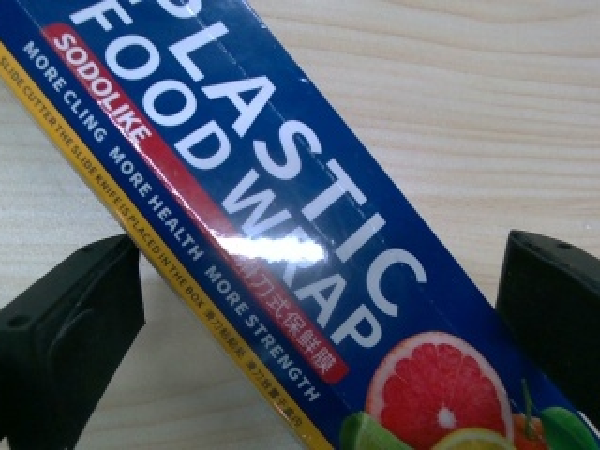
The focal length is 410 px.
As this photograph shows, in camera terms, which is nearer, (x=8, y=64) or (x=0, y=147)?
(x=8, y=64)

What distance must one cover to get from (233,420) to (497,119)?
149 mm

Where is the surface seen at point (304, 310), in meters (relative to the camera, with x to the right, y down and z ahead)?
(0.001, 0.016, 0.076)

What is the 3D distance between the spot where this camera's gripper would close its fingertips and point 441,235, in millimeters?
61

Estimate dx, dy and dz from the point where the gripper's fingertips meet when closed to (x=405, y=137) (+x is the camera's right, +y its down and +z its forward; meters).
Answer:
(0.035, -0.040, 0.040)

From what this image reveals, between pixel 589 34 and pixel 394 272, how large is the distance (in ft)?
0.58

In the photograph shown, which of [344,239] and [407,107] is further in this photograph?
[407,107]

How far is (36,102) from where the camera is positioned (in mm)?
72

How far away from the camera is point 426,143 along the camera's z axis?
0.16m

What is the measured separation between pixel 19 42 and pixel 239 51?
0.132 ft

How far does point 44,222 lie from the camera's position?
0.386 feet

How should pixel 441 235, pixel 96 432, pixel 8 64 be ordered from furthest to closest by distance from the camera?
pixel 441 235 > pixel 96 432 > pixel 8 64

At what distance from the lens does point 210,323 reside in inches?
2.96

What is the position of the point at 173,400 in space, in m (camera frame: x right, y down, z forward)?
(-0.038, 0.053, 0.120)

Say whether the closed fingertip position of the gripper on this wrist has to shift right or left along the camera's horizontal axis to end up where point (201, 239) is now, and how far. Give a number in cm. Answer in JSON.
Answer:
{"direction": "left", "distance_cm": 2.2}

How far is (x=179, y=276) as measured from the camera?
0.07 metres

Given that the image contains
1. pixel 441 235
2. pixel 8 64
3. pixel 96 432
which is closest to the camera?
pixel 8 64

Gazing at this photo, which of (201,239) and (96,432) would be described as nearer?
(201,239)

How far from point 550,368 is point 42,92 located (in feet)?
0.34

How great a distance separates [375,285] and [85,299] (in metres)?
0.05

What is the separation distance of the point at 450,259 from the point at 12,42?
0.10m

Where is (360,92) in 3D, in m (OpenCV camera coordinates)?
(0.022, -0.049, 0.152)

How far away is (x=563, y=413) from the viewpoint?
0.257 ft

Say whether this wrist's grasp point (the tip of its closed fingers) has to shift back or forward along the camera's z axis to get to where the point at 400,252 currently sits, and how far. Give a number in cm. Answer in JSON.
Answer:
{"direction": "back", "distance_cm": 3.0}

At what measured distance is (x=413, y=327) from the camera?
82 millimetres

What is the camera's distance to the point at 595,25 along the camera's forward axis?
18.7 centimetres

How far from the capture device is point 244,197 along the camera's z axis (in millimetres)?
77
